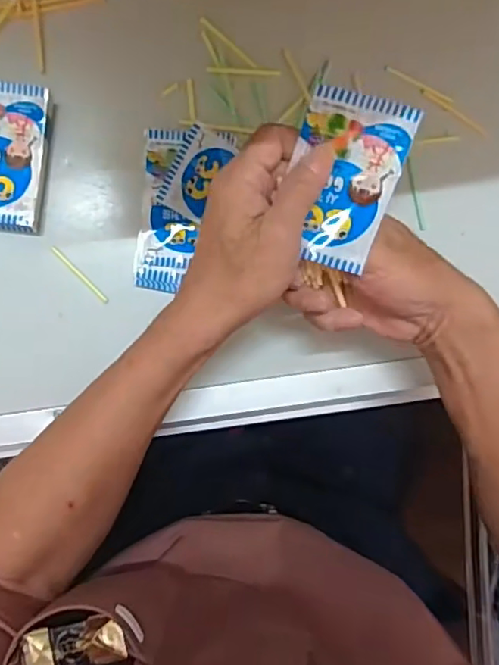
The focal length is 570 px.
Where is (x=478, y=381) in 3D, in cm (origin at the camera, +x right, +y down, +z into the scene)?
(14.7, 3.1, 37.6)

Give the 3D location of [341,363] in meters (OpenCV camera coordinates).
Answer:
(0.072, 0.024, 0.454)

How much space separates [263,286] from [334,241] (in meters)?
0.054

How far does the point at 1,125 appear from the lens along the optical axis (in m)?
0.413

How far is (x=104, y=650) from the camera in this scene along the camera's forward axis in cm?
27.3

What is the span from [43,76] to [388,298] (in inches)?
12.30

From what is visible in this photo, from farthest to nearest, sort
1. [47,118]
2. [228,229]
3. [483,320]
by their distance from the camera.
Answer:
[47,118]
[483,320]
[228,229]

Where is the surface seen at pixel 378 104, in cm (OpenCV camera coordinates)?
(7.4, -13.2, 33.2)

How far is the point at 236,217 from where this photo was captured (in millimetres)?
325

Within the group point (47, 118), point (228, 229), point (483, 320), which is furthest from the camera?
point (47, 118)

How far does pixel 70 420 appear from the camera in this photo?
1.176 feet

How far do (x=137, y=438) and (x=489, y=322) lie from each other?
232 millimetres

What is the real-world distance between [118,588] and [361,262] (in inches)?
9.32

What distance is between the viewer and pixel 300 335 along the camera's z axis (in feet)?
1.489

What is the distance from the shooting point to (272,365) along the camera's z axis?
457 mm

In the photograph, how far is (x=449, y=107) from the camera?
1.528 ft

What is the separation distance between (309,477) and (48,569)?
0.260m

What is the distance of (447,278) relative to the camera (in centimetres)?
35.3

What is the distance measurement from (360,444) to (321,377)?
0.126 metres

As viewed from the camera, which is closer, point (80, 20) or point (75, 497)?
point (75, 497)

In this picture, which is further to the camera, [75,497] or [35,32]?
[35,32]

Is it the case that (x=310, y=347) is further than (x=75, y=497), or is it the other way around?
(x=310, y=347)

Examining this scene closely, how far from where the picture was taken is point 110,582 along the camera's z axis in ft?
1.123
